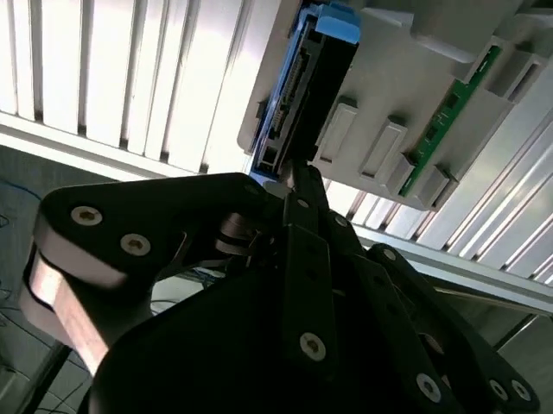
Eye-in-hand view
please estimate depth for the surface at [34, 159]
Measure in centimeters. About 129.4 cm from the camera.
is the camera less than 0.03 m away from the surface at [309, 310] no
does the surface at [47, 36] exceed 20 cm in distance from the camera yes
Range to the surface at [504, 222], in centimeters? It's about 36.0 cm away.
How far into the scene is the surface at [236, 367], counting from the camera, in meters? 0.063 m or so.
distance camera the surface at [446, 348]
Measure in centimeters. Roughly 9.6 cm.
